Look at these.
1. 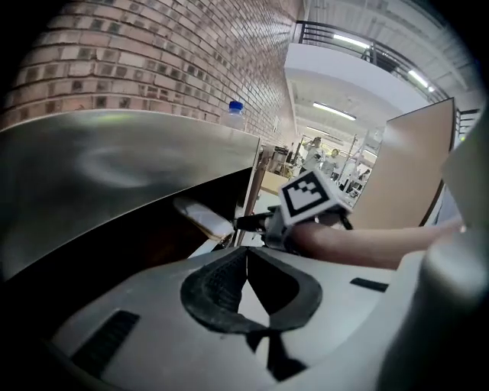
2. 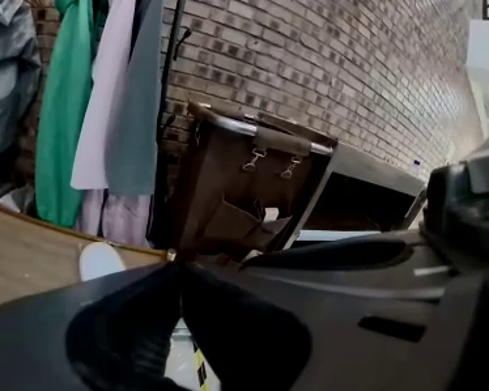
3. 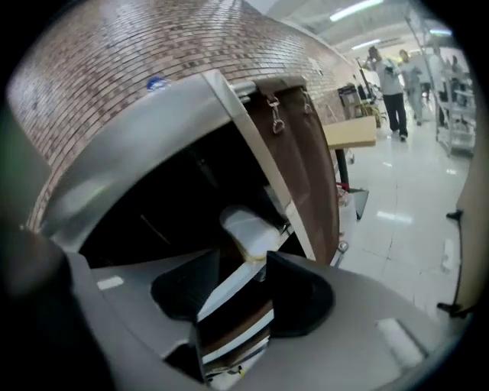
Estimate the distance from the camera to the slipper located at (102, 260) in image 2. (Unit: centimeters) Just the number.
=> 37.9
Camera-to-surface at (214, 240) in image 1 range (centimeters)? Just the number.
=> 33.8
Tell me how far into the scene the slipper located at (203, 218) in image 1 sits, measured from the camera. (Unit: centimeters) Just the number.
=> 37.4
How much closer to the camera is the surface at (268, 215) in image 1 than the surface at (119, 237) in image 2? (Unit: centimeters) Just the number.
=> 37.7
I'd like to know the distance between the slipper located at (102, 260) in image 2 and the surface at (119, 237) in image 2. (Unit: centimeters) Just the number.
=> 19.0
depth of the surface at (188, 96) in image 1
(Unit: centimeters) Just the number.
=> 48.7
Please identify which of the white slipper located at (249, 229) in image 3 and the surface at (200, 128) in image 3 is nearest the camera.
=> surface at (200, 128) in image 3
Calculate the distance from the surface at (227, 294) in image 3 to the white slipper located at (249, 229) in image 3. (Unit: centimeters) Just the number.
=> 15.0
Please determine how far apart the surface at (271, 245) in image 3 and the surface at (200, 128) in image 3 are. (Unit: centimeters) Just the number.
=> 22.4
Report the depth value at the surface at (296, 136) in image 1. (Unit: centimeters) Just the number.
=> 448.3
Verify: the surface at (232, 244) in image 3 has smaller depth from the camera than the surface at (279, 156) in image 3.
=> nope
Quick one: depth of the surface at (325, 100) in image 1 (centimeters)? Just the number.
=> 239.7
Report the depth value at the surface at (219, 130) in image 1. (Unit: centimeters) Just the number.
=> 13.7
